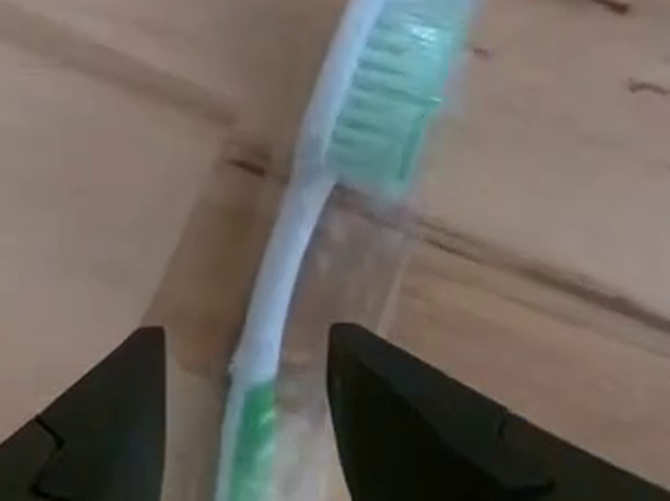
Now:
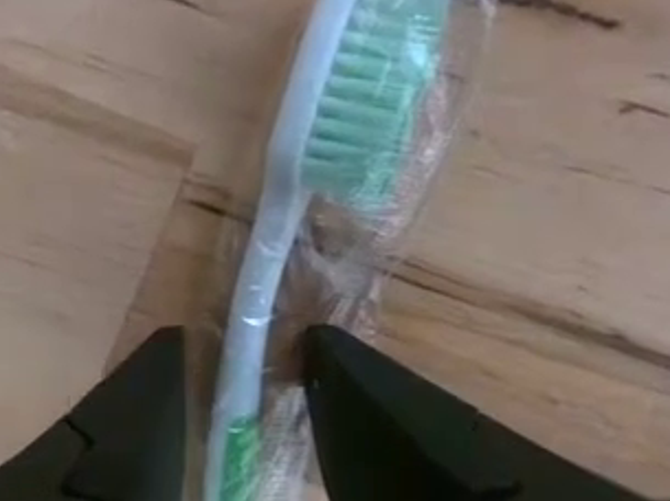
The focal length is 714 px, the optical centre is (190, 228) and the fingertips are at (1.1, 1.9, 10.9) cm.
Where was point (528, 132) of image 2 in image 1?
[544, 106]
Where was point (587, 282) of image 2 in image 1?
[595, 248]
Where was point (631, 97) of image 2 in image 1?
[641, 77]
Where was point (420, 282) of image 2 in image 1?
[438, 242]
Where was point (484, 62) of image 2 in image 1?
[507, 40]
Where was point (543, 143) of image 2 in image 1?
[558, 116]
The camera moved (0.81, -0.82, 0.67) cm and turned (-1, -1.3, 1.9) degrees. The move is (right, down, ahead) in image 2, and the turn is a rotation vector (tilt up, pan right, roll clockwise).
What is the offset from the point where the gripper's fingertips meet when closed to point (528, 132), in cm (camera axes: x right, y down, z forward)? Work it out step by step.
In image 1: (544, 106)
Lens distortion: small
Without the rotation = (544, 106) rotated by (1, 1.3, -1.9) degrees = (561, 80)
Disparity in y = 80 - 132 = -52 px
Pixels from centre = 80 - 228 = -148 px
Depth = (focal length * move down - pixels from centre * move ahead) / disparity = (714 * (-0.82) - (-148) * 0.67) / (-52) = (-585.48 - (-99.16)) / (-52) = -486.32 / (-52) = 9.4 cm
Right of the camera = (x - centre x) * depth / focal length = (528 - 190) * 9.4 / 714 = 4.4 cm
Down from the camera = (y - centre y) * depth / focal length = (132 - 228) * 9.4 / 714 = -1.3 cm
From the fingertips = (right, down, depth) - fingertips = (4.4, -1.3, 9.4) - (1.1, 1.9, 10.9) = (3.3, -3.2, -1.5) cm
If I closed now, would that point be between the fingertips? no
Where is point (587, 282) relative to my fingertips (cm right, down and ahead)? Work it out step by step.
In image 1: (595, 248)
Lens distortion: small
Without the rotation = (595, 248) rotated by (1, 1.3, -1.9) degrees = (617, 222)
Disparity in y = 222 - 282 = -60 px
Pixels from centre = 222 - 228 = -6 px
Depth = (focal length * move down - pixels from centre * move ahead) / disparity = (714 * (-0.82) - (-6) * 0.67) / (-60) = (-585.48 - (-4.02)) / (-60) = -581.46 / (-60) = 9.7 cm
Right of the camera = (x - centre x) * depth / focal length = (587 - 190) * 9.7 / 714 = 5.4 cm
Down from the camera = (y - centre y) * depth / focal length = (282 - 228) * 9.7 / 714 = 0.7 cm
From the fingertips = (right, down, depth) - fingertips = (5.4, 0.7, 9.7) - (1.1, 1.9, 10.9) = (4.3, -1.2, -1.2) cm
If I closed now, would that point be between the fingertips? maybe
